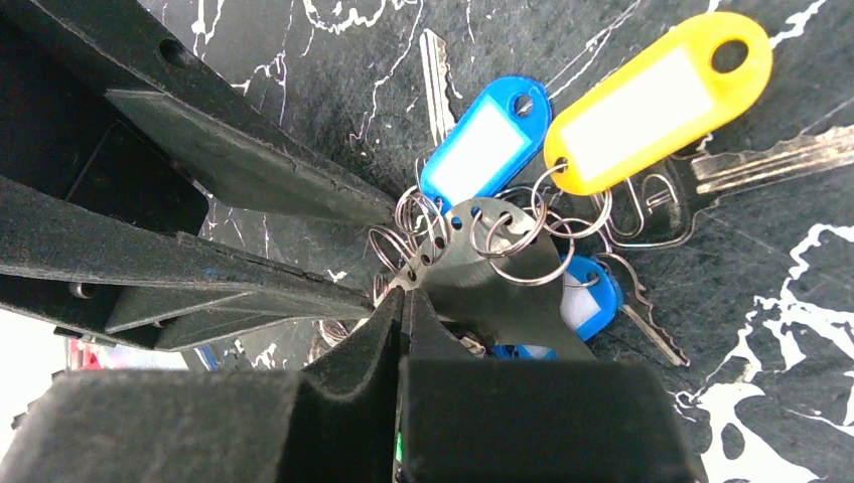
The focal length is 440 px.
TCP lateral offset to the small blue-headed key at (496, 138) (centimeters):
right: 2.7
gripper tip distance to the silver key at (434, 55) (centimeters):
7.7
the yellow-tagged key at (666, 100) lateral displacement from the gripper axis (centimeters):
right: 5.7
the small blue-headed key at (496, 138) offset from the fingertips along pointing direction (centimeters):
1.5
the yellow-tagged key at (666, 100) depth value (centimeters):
8.9
